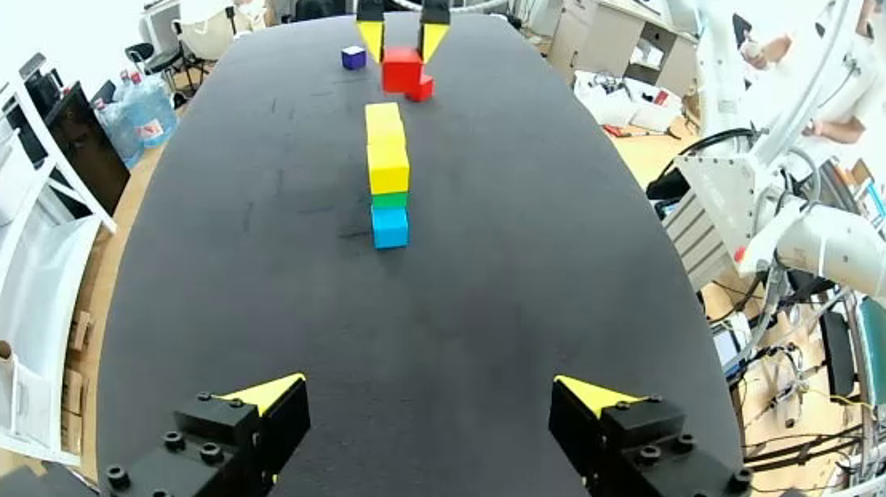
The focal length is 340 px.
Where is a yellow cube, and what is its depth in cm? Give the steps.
Pixel: (386, 155)
Edge pixels: (368, 168), (408, 165)
Span in the image = sqrt((408 - 368)**2 + (168 - 165)**2) = 40 px
Actual span ~ 3.1 cm
Depth = focal length * actual span / span in the image = 340 * 3.1 / 40 = 26.4 cm
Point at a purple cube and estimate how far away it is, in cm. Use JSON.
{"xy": [354, 58], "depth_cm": 47.8}
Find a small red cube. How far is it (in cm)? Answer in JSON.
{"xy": [429, 87], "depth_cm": 44.4}
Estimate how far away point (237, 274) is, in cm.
29.2
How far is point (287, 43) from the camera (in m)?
0.567
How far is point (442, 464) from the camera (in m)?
0.222
